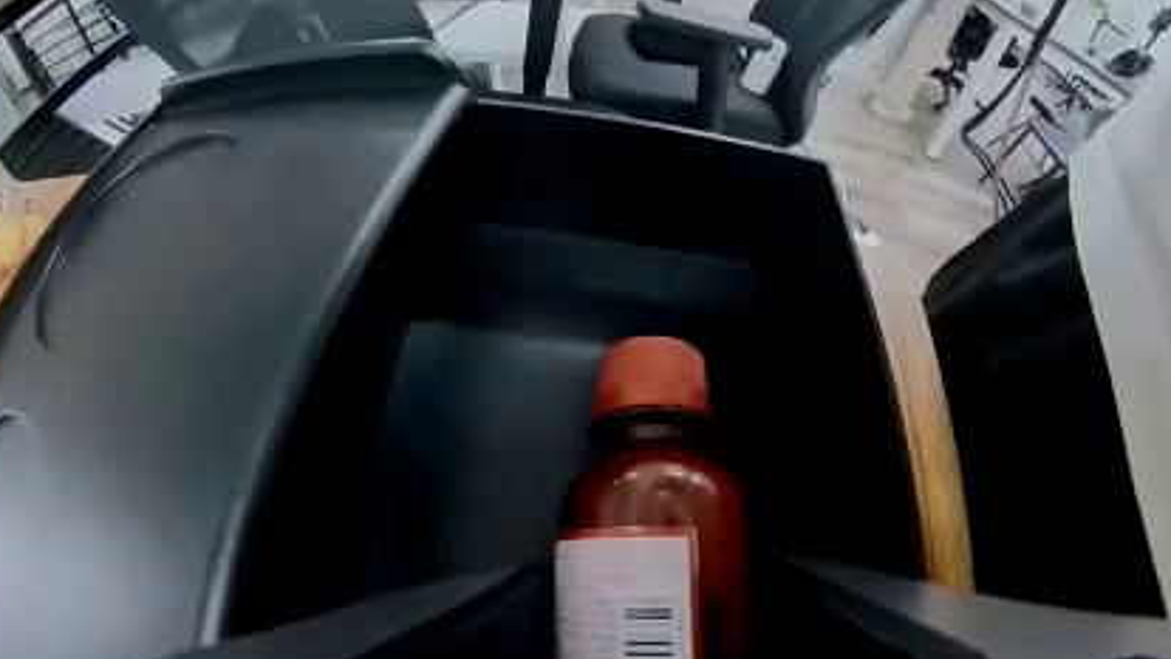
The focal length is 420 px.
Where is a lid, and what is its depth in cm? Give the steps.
Location: (646, 369)
Edges: (597, 378), (704, 375)
Size in the image = sqrt((704 - 597)^2 + (378 - 375)^2) = 107 px
Physical size ≈ 2.5 cm
Distance = focal length * physical size / size in the image = 420 * 2.5 / 107 = 9.8 cm
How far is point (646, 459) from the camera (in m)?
0.089
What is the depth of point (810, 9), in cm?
71.3
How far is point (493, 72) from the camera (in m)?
1.074
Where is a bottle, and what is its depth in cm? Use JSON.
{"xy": [651, 569], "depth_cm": 7.8}
